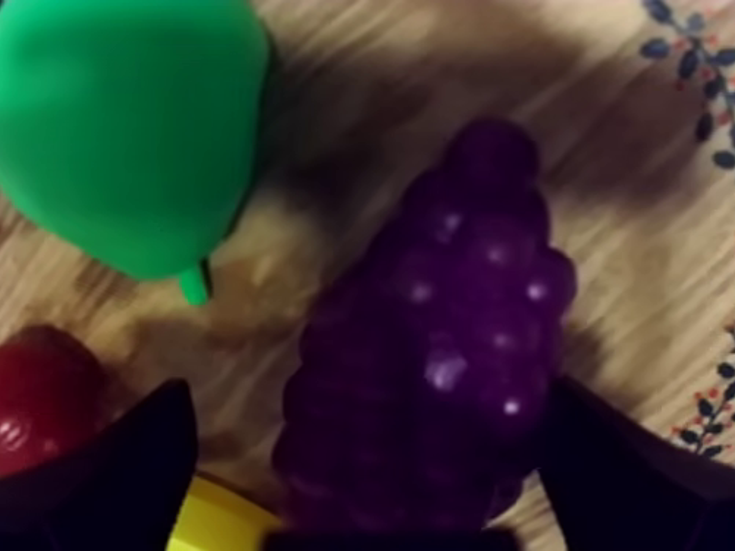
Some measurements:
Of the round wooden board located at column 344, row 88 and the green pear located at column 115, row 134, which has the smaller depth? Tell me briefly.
The green pear, it seems.
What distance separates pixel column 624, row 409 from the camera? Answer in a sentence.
Its depth is about 16.3 cm.
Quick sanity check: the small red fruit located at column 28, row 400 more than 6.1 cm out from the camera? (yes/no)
Yes
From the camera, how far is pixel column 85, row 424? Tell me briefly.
16.1 cm.
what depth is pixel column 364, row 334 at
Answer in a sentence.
Its depth is about 11.7 cm.
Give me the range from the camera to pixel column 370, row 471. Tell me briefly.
Roughly 11.7 cm.
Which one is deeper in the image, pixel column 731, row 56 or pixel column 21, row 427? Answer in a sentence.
The more distant is pixel column 21, row 427.
